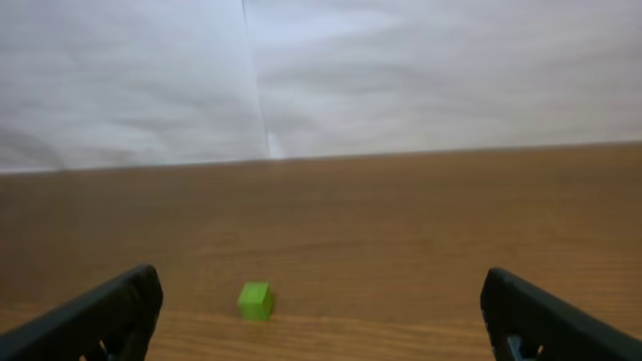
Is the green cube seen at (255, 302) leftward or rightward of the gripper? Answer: left
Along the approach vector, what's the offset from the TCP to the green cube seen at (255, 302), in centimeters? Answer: 16.0 cm
